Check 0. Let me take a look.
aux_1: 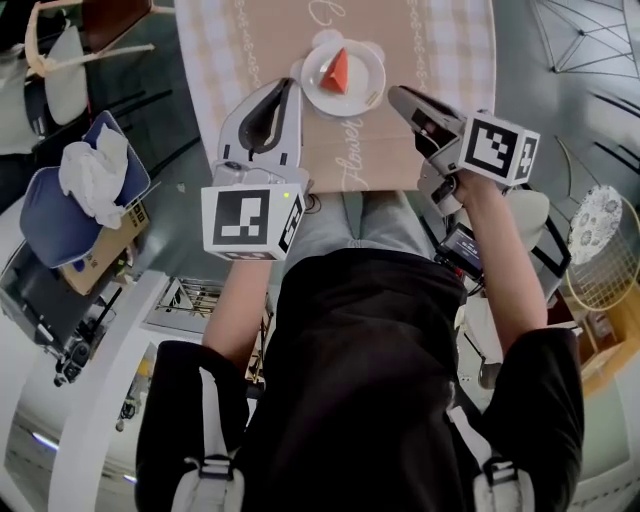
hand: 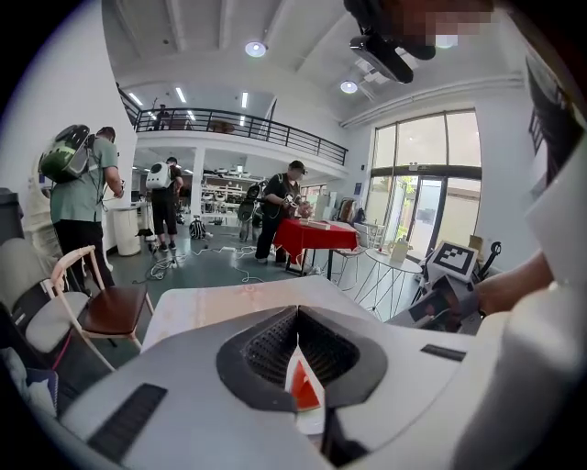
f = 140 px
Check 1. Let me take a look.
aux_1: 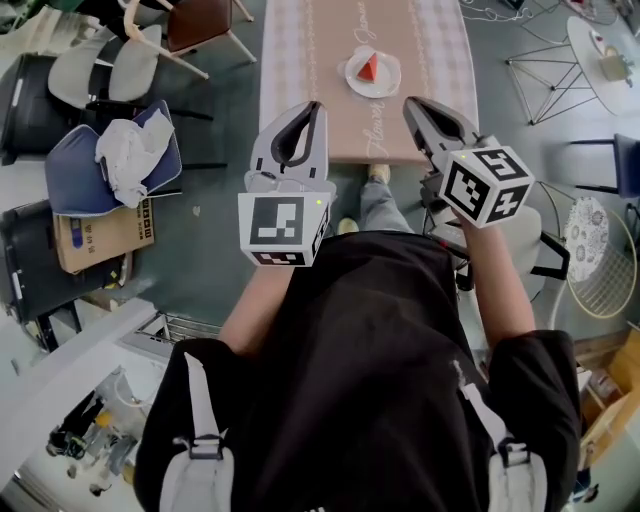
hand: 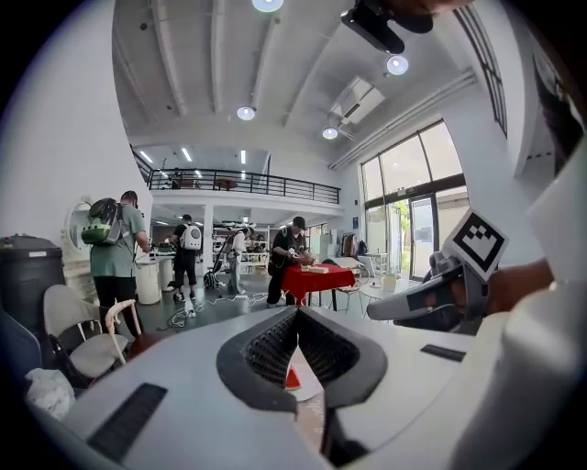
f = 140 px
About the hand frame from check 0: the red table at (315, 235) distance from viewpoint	1.3 m
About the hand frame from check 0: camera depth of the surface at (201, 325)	0.3 m
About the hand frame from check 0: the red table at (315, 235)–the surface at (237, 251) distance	1.6 m
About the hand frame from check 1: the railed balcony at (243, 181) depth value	4.6 m
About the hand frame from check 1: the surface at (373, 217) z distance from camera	4.5 m
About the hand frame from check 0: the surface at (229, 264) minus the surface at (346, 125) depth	-2.5 m
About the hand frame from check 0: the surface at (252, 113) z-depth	4.7 m
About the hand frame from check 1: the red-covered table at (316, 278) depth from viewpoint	1.5 m
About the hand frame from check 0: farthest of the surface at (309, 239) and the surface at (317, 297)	The surface at (309, 239)
